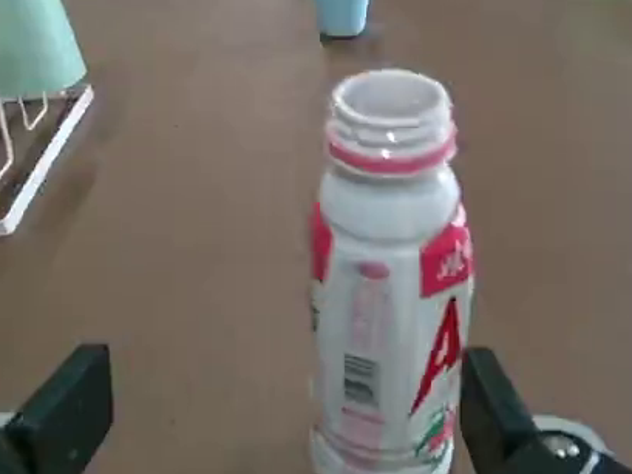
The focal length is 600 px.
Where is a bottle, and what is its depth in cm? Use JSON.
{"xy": [393, 260], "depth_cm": 18.9}
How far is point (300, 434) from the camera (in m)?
0.303
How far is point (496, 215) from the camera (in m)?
0.442
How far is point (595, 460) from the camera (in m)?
0.099
